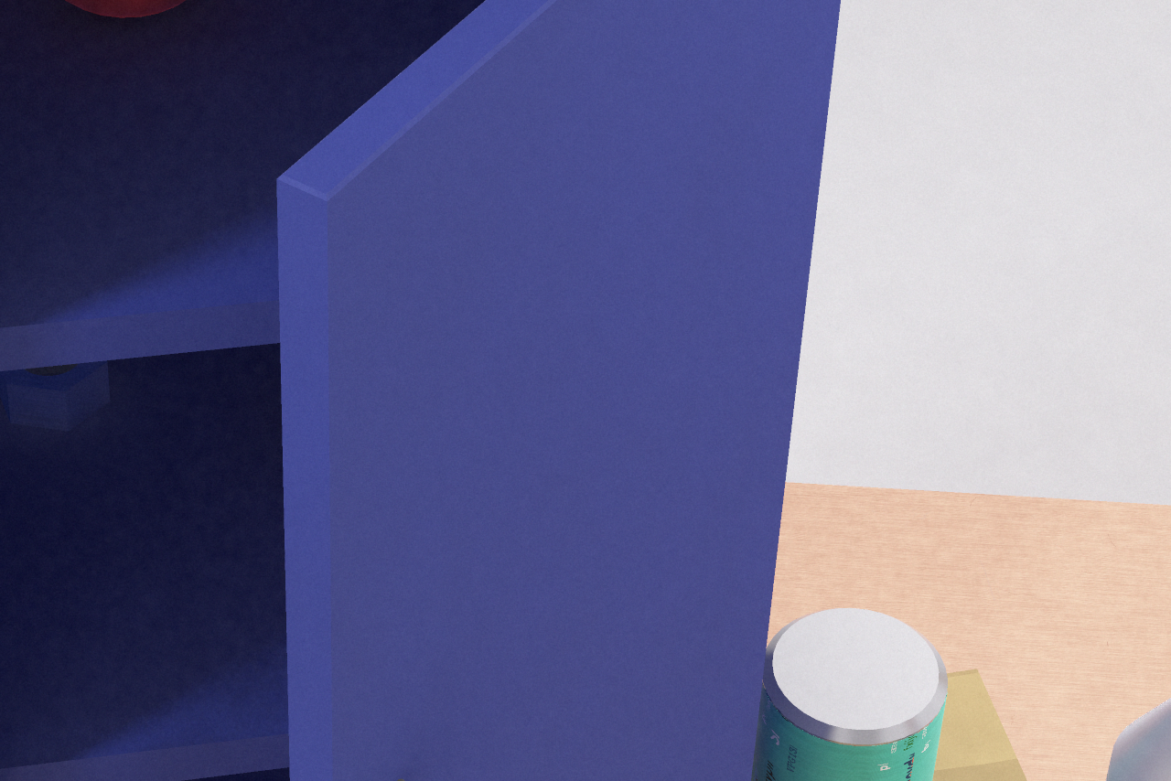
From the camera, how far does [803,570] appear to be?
1.535m

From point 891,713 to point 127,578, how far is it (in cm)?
30.9

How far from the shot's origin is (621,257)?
917 mm

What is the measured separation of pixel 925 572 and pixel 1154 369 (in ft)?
3.980

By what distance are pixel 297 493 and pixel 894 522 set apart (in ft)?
2.511

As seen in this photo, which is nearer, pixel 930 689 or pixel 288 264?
pixel 288 264

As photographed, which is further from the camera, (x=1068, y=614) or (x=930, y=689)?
(x=1068, y=614)

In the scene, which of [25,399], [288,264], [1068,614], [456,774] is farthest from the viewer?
[1068,614]

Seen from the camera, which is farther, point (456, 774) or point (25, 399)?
point (25, 399)

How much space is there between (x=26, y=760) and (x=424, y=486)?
0.335 meters

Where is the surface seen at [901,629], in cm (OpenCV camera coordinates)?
(12.7, 9.6, 135.5)

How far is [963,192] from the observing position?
112.86 inches

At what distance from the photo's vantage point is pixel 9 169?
3.516 feet

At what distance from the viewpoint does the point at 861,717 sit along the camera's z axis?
131.9cm

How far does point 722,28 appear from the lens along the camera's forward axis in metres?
0.915

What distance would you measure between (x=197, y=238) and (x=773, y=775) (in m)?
0.409

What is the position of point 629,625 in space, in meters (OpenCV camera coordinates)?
(0.014, 0.072, 1.038)

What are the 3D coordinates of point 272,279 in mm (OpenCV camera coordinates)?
(-96, -34, 1038)

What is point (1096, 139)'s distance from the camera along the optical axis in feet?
9.611

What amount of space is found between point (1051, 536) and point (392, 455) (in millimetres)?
765

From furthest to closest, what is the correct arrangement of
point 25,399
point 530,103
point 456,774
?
point 25,399 → point 456,774 → point 530,103

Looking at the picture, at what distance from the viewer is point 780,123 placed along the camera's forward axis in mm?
980

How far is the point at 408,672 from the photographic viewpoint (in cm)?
90.4
